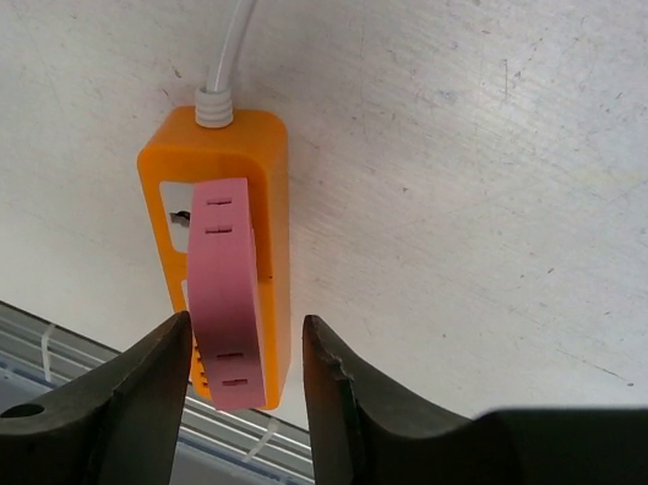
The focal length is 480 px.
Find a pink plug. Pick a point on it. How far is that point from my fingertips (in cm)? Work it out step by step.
Where the fingertips would meet: at (245, 326), depth ~ 14.9 cm
Pink plug: at (221, 252), depth ~ 13.0 cm
Ahead = object depth - fingertip depth = 13.0 - 14.9 = -1.9 cm
Right of the fingertips ~ -0.6 cm
Down from the fingertips ~ -2.2 cm
Distance = sqrt(ahead**2 + right**2 + down**2) = sqrt((-1.9)**2 + (-0.6)**2 + (-2.2)**2) = 3.0 cm
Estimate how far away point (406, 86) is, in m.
0.16
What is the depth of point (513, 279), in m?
0.20
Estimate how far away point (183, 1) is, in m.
0.16
